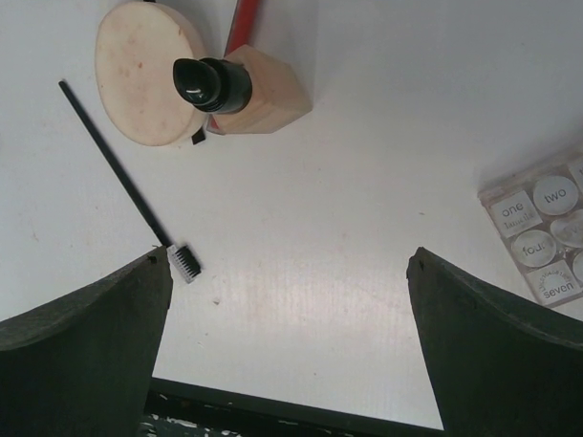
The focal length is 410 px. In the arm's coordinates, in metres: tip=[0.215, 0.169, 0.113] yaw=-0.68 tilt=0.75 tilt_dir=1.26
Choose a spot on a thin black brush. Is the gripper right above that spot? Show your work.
Thin black brush: at (182, 257)
Spot straight below the gripper: (347, 201)
Gap right in the image ≈ -0.117 m
Gap up in the image ≈ -0.047 m
Image right, in the arm's axes = (cos(yaw), sin(yaw)) = (cos(-0.68), sin(-0.68)) = (0.778, -0.629)
Image up, in the arm's axes = (-sin(yaw), cos(yaw)) = (0.629, 0.778)
Move = gap right * image right + gap up * image up = -0.117 * (0.778, -0.629) + (-0.047) * (0.629, 0.778) = (-0.121, 0.037) m
Target = tip + move = (0.215, 0.169) + (-0.121, 0.037) = (0.094, 0.206) m
Distance to move = sqrt((-0.121)^2 + 0.037^2) = 0.127 m
Lined up (within 0.02 m)? 0.127 >= 0.02, so no
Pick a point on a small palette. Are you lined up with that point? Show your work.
Small palette: at (570, 212)
Spot straight below the gripper: (347, 201)
Gap right in the image ≈ 0.116 m
Gap up in the image ≈ 0.003 m
Image right, in the arm's axes = (cos(yaw), sin(yaw)) = (cos(-0.68), sin(-0.68)) = (0.778, -0.629)
Image up, in the arm's axes = (-sin(yaw), cos(yaw)) = (0.629, 0.778)
Move = gap right * image right + gap up * image up = 0.116 * (0.778, -0.629) + 0.003 * (0.629, 0.778) = (0.092, -0.071) m
Target = tip + move = (0.215, 0.169) + (0.092, -0.071) = (0.307, 0.098) m
Distance to move = sqrt(0.092^2 + (-0.071)^2) = 0.116 m
Lined up (within 0.02 m)? 0.116 >= 0.02, so no
